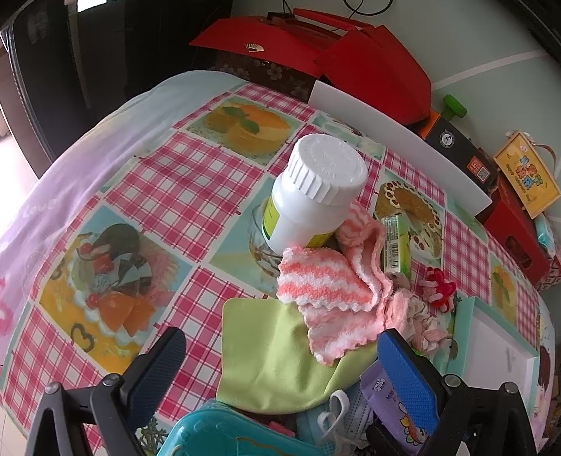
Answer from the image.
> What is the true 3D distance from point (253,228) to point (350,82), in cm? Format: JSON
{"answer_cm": 32.3}
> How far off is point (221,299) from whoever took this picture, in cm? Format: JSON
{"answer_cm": 18.1}
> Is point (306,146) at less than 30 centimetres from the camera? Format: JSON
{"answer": true}
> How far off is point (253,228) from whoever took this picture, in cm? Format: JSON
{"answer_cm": 22.3}
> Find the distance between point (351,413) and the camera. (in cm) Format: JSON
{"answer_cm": 11.8}
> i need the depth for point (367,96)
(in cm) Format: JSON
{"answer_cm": 35.7}
